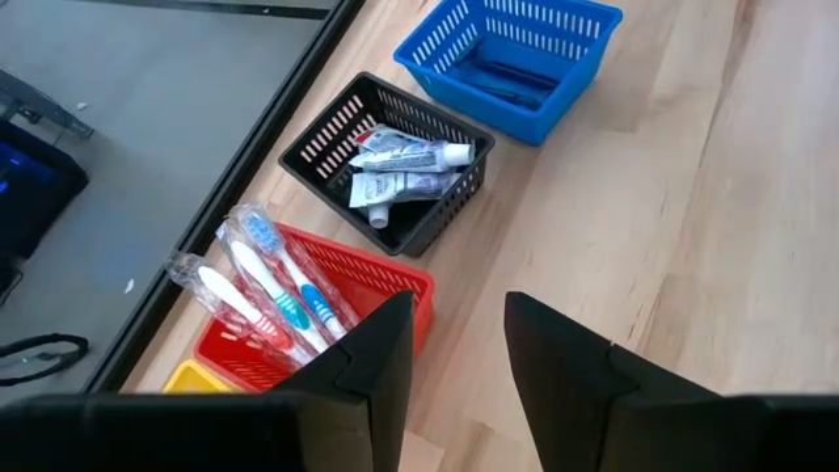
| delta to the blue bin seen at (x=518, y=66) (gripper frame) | Right 0.077 m, up 0.073 m, forward 0.327 m. |
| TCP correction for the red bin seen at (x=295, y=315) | Left 0.099 m, down 0.093 m. |
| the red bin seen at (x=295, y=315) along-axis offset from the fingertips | 0.161 m. |
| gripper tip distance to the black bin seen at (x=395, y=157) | 0.249 m. |
